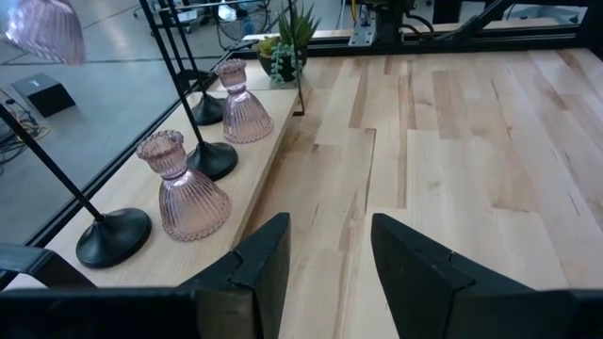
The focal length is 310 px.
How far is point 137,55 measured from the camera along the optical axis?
3.383 meters

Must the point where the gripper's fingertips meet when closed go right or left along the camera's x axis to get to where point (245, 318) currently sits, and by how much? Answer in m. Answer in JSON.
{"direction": "left", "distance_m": 0.021}

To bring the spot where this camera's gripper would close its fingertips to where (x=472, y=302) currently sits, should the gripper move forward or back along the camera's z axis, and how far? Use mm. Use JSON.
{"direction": "back", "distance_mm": 57}

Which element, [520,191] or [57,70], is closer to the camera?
[520,191]

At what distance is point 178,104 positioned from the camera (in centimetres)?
55.5

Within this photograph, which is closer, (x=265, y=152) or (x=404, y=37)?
(x=265, y=152)

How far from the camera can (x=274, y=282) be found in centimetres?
7.6

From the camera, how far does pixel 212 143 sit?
0.382 metres

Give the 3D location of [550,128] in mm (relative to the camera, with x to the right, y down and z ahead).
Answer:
(332, -59, 407)

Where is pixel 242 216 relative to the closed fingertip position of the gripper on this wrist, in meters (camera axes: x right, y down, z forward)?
(-0.071, 0.024, 0.194)

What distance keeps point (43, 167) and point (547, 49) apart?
2.721m

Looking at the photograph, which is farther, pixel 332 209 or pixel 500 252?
pixel 332 209

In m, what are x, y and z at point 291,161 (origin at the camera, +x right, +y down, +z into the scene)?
(-0.018, -0.015, 0.428)

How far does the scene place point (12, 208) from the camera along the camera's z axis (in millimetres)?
1794

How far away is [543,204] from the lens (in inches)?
12.54

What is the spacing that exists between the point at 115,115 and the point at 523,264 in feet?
9.525

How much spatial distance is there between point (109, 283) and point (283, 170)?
0.756 ft

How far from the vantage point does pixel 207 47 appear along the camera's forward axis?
3.214 m

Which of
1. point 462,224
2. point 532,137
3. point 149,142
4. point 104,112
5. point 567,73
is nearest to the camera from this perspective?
point 149,142

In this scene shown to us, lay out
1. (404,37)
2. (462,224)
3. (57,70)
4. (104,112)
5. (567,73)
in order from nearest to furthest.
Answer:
(462,224) → (567,73) → (404,37) → (104,112) → (57,70)

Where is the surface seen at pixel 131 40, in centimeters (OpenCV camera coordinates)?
(-216.0, -165.5, 377.7)

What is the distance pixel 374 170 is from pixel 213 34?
12.068 feet

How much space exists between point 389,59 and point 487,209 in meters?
0.414

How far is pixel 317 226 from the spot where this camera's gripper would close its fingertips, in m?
0.231

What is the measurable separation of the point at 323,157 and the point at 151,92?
2809 mm

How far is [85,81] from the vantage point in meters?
3.113

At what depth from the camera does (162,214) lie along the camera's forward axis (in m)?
0.290
